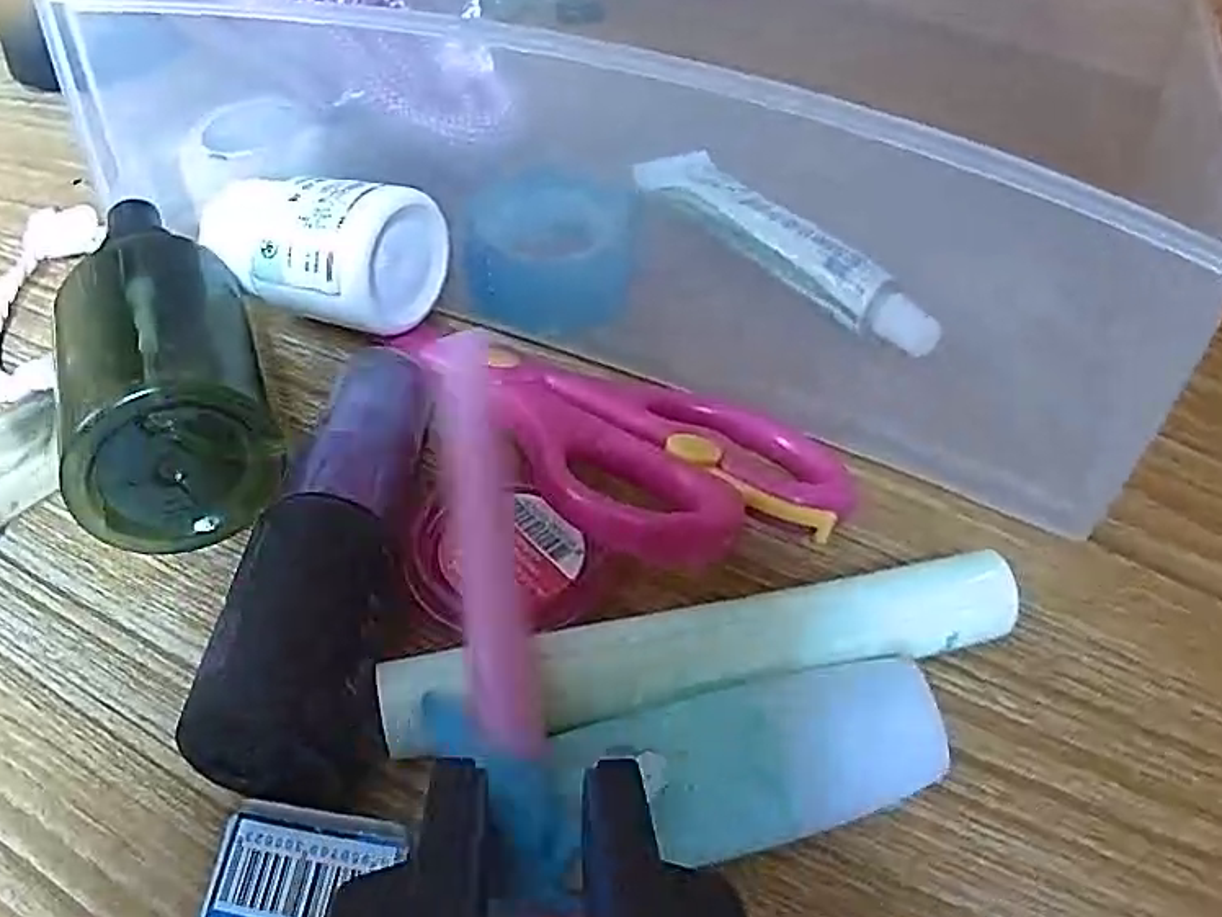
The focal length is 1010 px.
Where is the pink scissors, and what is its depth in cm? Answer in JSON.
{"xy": [690, 460], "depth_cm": 17.2}
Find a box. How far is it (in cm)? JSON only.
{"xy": [1008, 113], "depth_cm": 25.8}
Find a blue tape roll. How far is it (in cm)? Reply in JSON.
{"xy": [544, 239], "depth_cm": 19.2}
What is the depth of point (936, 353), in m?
0.165
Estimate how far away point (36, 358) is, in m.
0.228
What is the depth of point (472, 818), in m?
0.108
